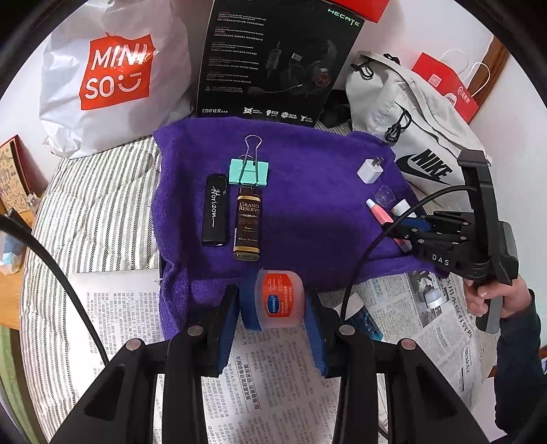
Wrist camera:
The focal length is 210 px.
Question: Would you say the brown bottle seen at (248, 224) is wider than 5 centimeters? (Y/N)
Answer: N

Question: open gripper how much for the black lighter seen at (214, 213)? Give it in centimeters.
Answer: Maybe 2.2 centimeters.

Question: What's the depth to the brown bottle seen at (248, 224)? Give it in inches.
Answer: 7.3 inches from the camera.

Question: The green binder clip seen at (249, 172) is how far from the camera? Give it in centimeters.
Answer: The camera is 21.7 centimeters from the green binder clip seen at (249, 172).

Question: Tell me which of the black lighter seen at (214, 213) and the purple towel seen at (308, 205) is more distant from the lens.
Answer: The purple towel is further away.

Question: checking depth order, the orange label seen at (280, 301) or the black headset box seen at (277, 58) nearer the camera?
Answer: Should be the orange label.

